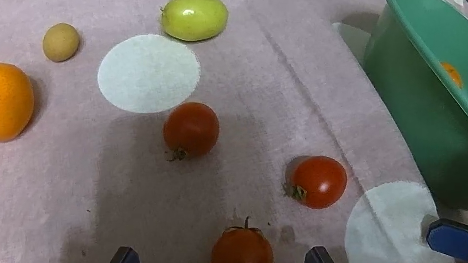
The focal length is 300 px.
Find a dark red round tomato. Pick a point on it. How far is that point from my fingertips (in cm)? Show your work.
Where the fingertips would meet: at (222, 250), depth ≈ 13.1 cm
Dark red round tomato: at (319, 179), depth ≈ 14.4 cm
Forward = object depth - fingertip depth = 14.4 - 13.1 = 1.3 cm
Right of the fingertips ≈ 4.8 cm
Down from the fingertips ≈ -3.1 cm
Straight-line distance = √(forward² + right² + down²) = √(1.3² + 4.8² + (-3.1)²) = 5.9 cm
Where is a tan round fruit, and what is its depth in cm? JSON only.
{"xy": [62, 39], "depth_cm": 16.2}
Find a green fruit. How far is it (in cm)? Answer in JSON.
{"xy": [195, 15], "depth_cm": 17.8}
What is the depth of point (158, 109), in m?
0.17
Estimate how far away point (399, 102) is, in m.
0.16
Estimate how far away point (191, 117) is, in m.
0.14
